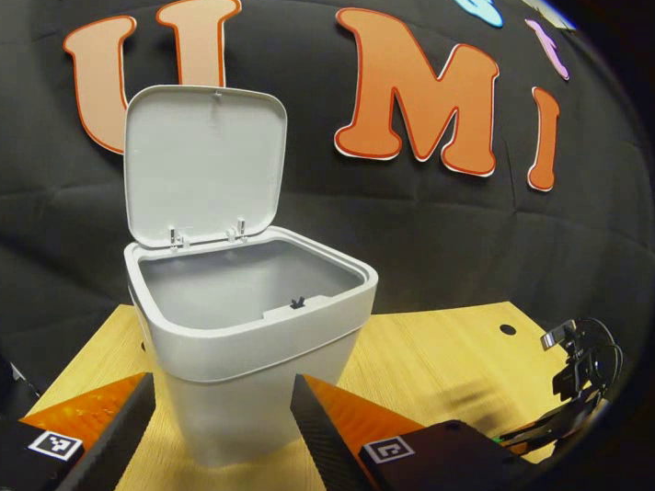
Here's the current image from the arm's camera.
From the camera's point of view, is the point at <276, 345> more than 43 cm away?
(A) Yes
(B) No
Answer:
B
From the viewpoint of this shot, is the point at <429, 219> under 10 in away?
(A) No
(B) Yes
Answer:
A
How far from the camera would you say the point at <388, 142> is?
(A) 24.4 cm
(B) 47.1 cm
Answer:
B
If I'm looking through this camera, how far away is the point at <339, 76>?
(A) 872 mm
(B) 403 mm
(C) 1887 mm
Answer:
B
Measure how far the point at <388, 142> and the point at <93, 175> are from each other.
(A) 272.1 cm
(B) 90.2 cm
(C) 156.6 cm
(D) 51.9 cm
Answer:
D
